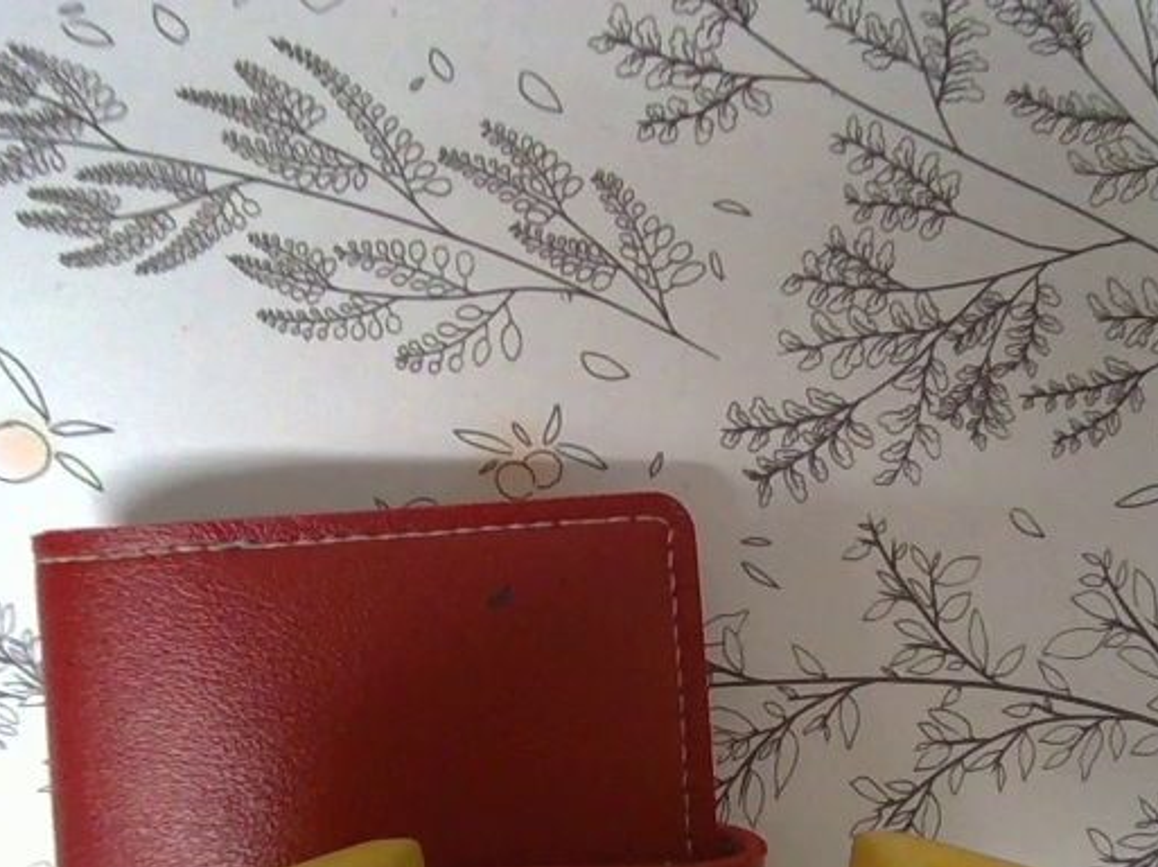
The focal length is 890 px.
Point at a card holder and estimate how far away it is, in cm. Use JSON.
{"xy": [375, 701], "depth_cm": 9.5}
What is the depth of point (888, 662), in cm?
11.8
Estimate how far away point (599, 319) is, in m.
0.12
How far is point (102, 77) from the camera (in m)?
0.11
